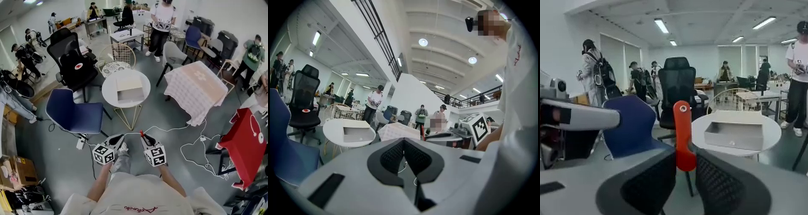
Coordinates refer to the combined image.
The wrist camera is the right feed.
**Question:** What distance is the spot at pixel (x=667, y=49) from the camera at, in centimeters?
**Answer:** 493.5 centimeters

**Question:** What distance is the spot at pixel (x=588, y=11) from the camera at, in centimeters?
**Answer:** 237.8 centimeters

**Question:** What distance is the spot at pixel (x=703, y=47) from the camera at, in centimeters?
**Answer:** 468.5 centimeters

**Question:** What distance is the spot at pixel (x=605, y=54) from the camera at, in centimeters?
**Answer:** 352.9 centimeters

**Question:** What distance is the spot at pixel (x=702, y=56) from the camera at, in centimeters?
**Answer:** 479.6 centimeters

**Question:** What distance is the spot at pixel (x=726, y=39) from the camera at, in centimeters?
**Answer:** 440.2 centimeters

